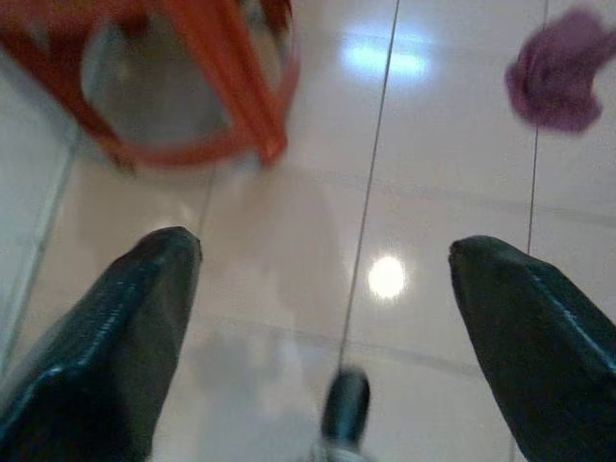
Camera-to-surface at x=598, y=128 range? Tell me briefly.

Estimated at 678 mm.

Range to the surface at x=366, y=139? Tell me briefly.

Maybe 707 mm.

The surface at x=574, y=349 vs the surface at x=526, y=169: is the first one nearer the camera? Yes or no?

Yes.

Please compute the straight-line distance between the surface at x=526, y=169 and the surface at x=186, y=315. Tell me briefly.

Estimated: 715 mm.

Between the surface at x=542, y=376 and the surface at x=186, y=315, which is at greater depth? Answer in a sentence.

The surface at x=186, y=315 is further.

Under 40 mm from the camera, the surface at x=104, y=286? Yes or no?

No.

